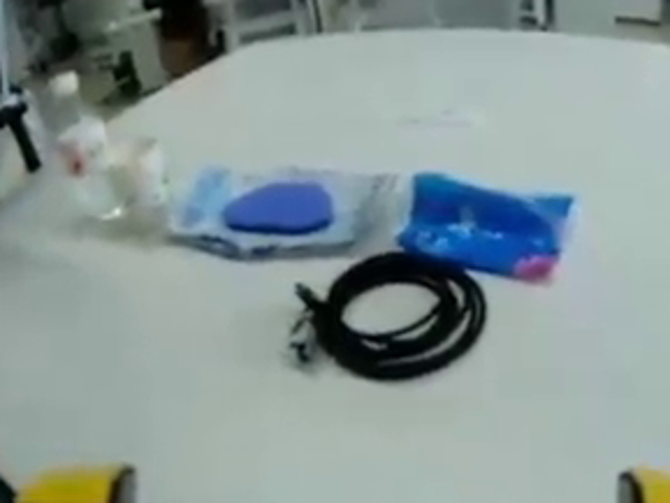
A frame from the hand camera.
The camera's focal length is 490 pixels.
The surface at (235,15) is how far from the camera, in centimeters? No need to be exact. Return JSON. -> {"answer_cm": 288}
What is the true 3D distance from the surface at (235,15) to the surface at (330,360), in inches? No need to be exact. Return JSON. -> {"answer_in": 123}
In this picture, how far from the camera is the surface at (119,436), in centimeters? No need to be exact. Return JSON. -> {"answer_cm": 28}
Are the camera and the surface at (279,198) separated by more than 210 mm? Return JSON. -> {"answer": true}
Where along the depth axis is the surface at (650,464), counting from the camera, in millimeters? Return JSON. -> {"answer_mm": 197}
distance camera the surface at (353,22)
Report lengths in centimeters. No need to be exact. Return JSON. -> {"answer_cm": 181}
